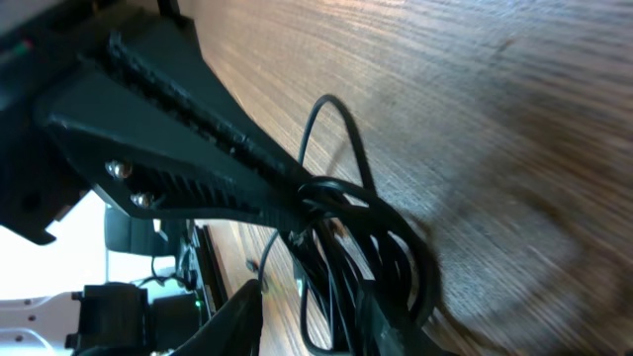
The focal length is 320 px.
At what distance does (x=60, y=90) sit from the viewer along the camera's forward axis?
83 millimetres

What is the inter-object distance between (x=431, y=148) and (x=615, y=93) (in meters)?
0.065

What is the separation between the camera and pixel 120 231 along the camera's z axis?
7.294ft

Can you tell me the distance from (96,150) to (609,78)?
0.148 metres

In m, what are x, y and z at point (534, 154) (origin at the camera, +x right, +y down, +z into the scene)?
(0.077, -0.008, 0.110)

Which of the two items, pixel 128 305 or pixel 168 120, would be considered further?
pixel 128 305

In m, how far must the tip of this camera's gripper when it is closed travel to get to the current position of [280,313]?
0.206

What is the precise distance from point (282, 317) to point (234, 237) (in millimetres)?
144

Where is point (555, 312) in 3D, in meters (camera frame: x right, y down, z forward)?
(0.079, 0.044, 0.104)

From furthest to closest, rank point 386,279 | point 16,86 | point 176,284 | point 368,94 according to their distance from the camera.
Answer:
point 176,284 → point 368,94 → point 386,279 → point 16,86

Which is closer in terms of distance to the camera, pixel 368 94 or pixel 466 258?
pixel 466 258

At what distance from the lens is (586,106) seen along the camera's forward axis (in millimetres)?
98

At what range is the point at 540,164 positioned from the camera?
0.108m

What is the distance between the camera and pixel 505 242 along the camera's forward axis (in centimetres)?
11.8

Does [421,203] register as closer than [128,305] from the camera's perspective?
Yes

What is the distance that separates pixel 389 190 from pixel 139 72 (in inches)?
4.88

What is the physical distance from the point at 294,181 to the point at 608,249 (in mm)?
95

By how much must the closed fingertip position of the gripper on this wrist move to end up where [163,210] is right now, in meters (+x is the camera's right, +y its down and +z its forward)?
(-0.054, -0.023, 0.021)

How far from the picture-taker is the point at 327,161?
22.0 centimetres

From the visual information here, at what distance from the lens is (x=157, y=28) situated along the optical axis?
10.2cm

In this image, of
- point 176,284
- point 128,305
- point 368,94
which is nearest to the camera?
point 368,94

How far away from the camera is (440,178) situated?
14.2cm

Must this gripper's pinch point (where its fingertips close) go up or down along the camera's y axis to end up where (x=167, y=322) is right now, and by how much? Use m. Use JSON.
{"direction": "down", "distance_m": 0.139}

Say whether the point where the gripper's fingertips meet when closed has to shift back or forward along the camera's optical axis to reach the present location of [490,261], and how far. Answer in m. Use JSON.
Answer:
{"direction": "forward", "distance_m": 0.028}

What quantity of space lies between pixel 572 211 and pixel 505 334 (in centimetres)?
5.1

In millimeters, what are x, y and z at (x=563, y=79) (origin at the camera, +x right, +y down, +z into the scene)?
(81, -32, 103)

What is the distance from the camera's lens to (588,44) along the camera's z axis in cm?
9.8
